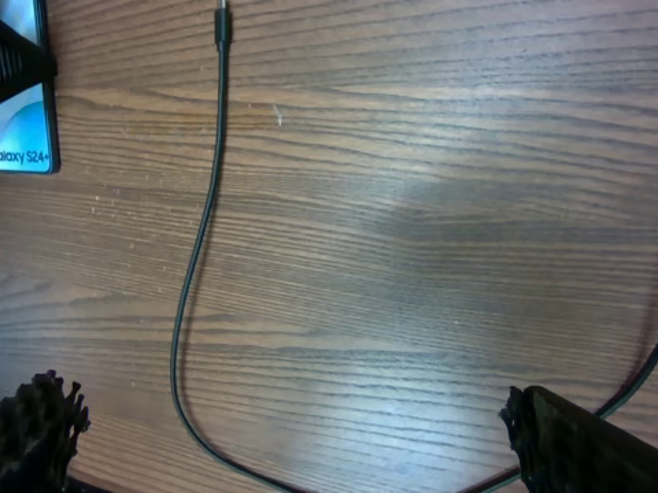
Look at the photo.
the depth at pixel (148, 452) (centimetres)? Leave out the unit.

38.6

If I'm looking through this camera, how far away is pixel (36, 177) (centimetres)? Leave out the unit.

36.1

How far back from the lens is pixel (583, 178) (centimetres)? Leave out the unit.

24.9

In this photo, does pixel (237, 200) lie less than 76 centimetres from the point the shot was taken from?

Yes

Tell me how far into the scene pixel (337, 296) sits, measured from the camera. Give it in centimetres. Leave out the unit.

30.4

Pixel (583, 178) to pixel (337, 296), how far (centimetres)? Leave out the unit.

16.0

